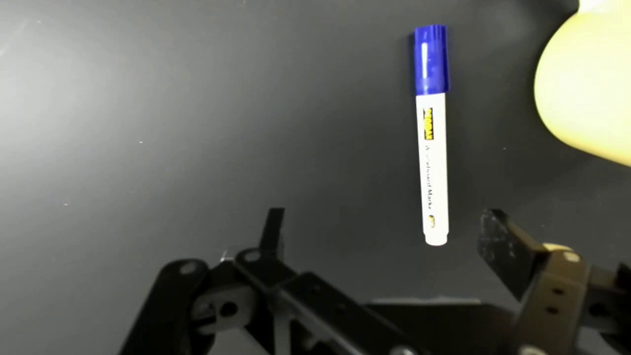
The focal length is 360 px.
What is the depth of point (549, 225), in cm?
23.7
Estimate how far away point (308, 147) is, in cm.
22.7
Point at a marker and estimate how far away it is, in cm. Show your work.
Location: (434, 158)
Endpoints: (428, 25), (437, 245)
Span in the image = √((437 − 428)² + (245 − 25)²) = 220 px
True span ≈ 13.0 cm
Distance = focal length × true span / span in the image = 360 × 13.0 / 220 = 21.3 cm
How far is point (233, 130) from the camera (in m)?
0.226
